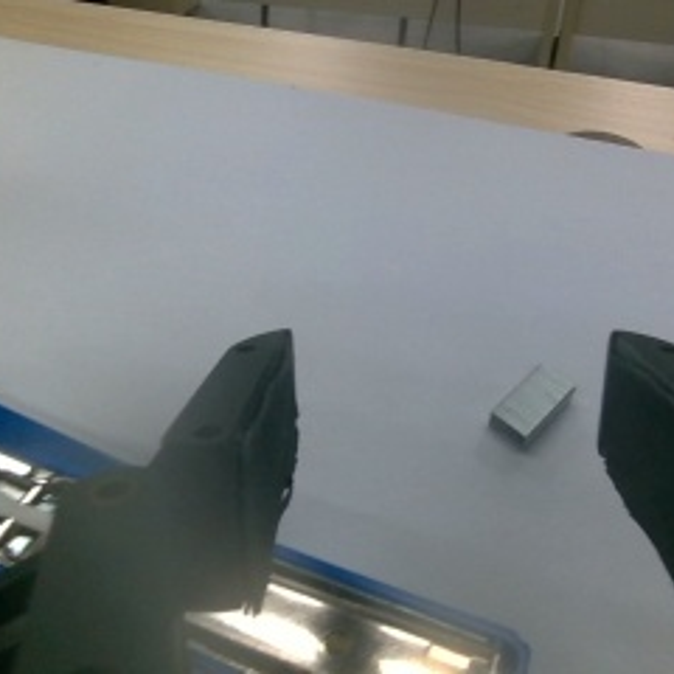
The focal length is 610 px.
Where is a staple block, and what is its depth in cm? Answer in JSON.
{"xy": [532, 402], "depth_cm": 17.2}
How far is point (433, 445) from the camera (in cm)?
17.2
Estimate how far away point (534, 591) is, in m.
0.15
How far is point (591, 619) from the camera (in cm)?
14.1
